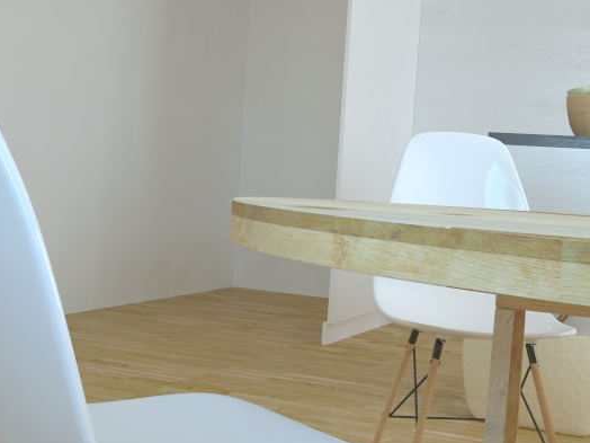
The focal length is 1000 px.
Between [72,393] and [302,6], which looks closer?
[72,393]

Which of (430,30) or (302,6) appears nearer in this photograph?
(430,30)

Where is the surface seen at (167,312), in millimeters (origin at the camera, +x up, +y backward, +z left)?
(-474, -5207, 662)

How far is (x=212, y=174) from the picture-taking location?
6.14 metres

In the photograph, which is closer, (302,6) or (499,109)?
(499,109)

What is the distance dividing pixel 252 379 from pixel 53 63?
1.94 metres

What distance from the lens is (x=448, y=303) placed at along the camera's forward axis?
240 cm

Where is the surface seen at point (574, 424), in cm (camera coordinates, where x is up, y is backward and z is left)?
(-64, -309, -88)

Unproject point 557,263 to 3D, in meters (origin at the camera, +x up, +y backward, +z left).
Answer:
(-0.04, -1.02, -0.27)

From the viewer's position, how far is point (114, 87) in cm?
517

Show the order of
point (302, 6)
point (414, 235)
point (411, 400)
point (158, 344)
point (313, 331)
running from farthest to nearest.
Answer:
point (302, 6)
point (313, 331)
point (158, 344)
point (411, 400)
point (414, 235)

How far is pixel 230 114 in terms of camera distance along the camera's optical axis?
20.6 ft

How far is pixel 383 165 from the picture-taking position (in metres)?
4.95

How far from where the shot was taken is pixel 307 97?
20.5 ft

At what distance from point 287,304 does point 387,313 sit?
359 centimetres

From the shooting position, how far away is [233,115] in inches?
249

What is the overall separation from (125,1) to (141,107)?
56 centimetres

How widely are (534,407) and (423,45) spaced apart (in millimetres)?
2640

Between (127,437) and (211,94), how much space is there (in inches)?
196

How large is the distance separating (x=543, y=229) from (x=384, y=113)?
3763 mm

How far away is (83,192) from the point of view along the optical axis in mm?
5010

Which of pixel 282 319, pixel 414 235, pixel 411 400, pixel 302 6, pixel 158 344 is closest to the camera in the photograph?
pixel 414 235

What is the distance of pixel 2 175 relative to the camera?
0.80 m
